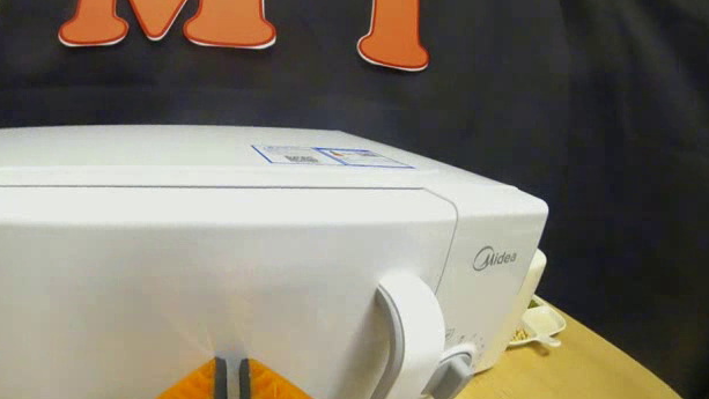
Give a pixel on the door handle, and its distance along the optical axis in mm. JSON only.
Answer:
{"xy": [411, 338], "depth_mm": 132}

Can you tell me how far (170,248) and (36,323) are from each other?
0.063m

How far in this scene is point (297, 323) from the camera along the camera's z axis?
0.443 feet

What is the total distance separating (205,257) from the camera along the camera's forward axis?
0.111m

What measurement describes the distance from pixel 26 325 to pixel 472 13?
87.6cm

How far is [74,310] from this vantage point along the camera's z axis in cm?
9.5

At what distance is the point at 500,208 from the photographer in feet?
0.546

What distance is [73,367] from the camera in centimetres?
10.1

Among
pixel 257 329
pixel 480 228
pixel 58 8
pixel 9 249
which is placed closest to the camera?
pixel 9 249

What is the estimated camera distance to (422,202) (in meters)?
0.153

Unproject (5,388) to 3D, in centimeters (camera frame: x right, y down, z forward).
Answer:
(-13.8, 9.7, 8.9)

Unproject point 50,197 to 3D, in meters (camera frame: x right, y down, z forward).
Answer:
(-0.094, -0.001, 0.091)

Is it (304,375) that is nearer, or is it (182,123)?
(304,375)

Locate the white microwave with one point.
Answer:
(169,170)

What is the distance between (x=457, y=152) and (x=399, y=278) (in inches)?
25.98

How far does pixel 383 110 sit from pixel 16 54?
2.085ft

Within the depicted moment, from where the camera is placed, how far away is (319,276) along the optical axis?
132 mm

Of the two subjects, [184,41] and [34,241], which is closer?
[34,241]

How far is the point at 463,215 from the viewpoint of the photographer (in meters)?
0.155
